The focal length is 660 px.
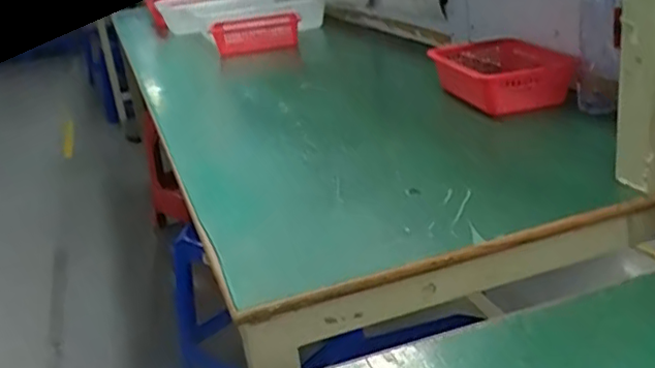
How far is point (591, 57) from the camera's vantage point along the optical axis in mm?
854

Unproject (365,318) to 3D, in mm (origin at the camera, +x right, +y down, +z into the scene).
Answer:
(32, 113, 557)

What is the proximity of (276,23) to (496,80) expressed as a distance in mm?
890

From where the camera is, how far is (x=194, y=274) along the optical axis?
1.369m

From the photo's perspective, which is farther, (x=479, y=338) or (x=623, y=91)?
(x=623, y=91)

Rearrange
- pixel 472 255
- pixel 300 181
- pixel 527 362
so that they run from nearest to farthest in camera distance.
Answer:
pixel 527 362 < pixel 472 255 < pixel 300 181

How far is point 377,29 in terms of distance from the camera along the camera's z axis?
1.685m

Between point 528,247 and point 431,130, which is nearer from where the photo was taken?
point 528,247

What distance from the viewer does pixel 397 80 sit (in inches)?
58.96

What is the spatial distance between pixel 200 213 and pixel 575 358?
386mm

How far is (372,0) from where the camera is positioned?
5.298 ft

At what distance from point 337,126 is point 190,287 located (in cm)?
72.1

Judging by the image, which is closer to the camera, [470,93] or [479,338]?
[479,338]

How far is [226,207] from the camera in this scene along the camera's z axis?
0.685 metres

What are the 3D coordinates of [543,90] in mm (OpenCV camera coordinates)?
(304, -131, 931)

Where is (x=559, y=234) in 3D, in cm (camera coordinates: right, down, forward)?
(21.1, 4.5, 60.2)

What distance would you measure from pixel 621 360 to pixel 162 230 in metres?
1.718

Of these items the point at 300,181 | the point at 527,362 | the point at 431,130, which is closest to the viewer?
the point at 527,362

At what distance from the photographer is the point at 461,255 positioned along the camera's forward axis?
56.5 centimetres

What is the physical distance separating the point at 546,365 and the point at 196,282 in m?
1.057

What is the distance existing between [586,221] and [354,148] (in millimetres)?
285

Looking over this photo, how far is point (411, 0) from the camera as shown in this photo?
54.84 inches

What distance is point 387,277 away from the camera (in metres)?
0.544
